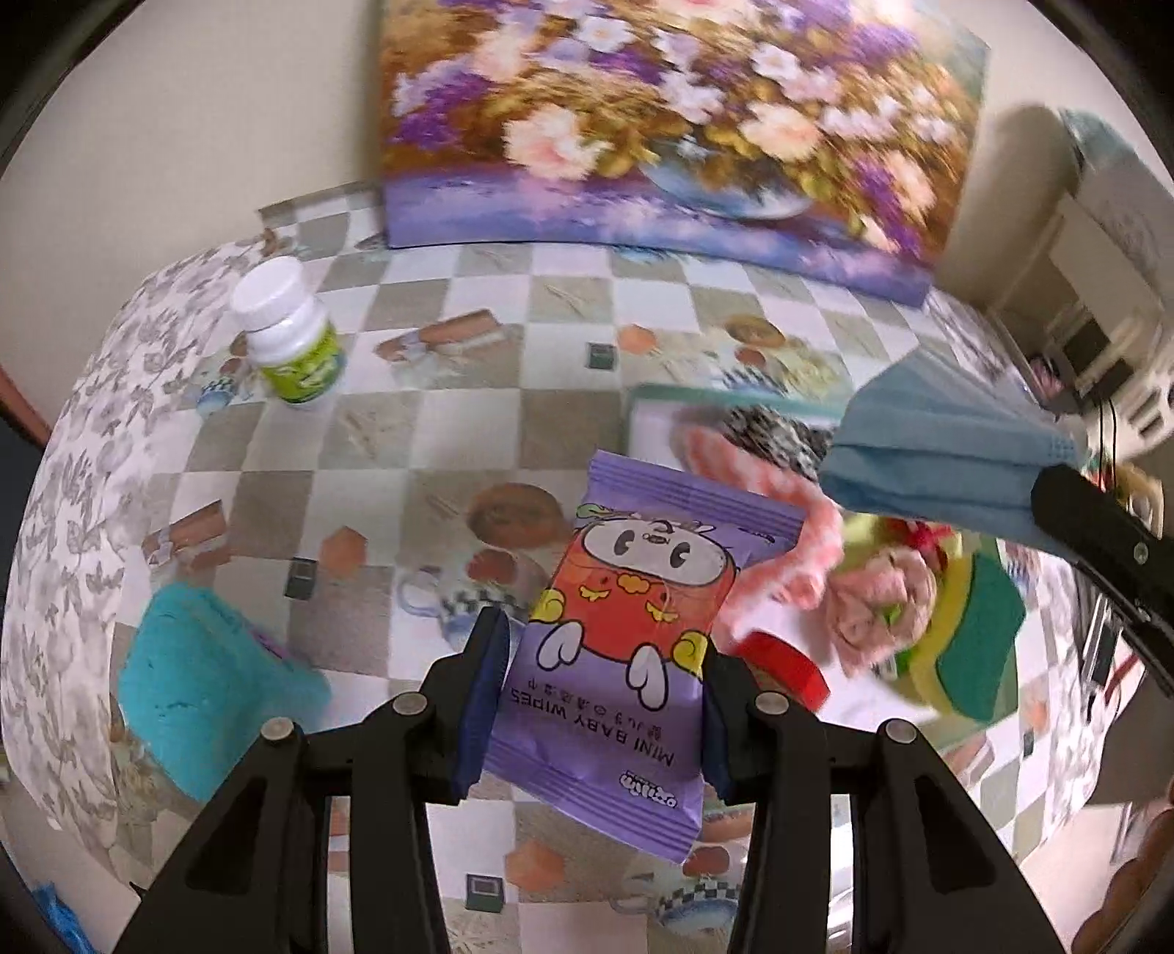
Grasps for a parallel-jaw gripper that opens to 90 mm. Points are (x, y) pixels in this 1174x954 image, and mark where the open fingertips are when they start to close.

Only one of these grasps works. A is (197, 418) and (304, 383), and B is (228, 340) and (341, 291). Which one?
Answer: B

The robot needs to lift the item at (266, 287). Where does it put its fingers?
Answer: [[232, 355], [329, 288]]

